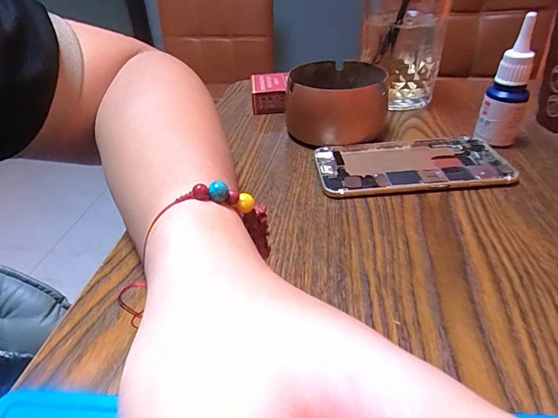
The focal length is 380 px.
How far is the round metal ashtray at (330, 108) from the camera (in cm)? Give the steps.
Opposite edges: (284, 103), (387, 103)
Actual size ≈ 9.1 cm
Size in pixels = 387 − 284 = 103 px
Depth = focal length × actual size ÷ size in pixels = 380 × 9.1 ÷ 103 = 33.6 cm
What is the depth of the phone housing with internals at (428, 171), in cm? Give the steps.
Opposite edges: (318, 176), (508, 162)
Actual size ≈ 14.2 cm
Size in pixels = √((508 − 318)² + (176 − 162)²) = 191 px
Depth = focal length × actual size ÷ size in pixels = 380 × 14.2 ÷ 191 = 28.3 cm
